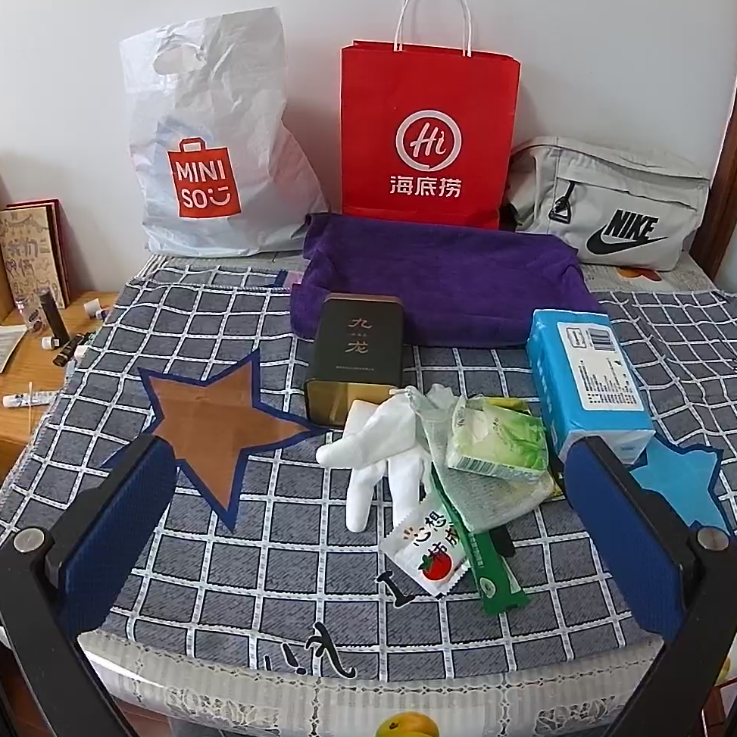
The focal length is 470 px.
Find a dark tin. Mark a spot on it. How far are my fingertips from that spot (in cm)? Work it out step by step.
Where the fingertips would meet: pixel (371, 428), depth ~ 13.1 cm
Dark tin: pixel (357, 360), depth ~ 38.9 cm
Ahead = object depth - fingertip depth = 38.9 - 13.1 = 25.8 cm
Right of the fingertips ~ -1.2 cm
Down from the fingertips ~ 1.0 cm
Distance = sqrt(ahead**2 + right**2 + down**2) = sqrt(25.8**2 + (-1.2)**2 + 1.0**2) = 25.8 cm
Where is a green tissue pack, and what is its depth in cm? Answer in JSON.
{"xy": [496, 439], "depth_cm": 32.9}
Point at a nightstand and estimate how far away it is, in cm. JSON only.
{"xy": [16, 378], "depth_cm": 62.2}
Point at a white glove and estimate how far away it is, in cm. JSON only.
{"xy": [379, 450], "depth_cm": 33.1}
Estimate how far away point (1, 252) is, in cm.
73.0
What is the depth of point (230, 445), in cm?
37.9
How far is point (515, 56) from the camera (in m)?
0.61
